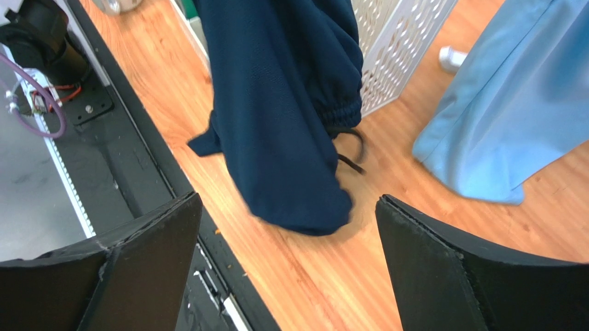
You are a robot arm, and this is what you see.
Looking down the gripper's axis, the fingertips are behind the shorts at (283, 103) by 118 mm.
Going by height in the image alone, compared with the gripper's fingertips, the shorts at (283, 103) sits higher.
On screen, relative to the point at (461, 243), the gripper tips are higher.
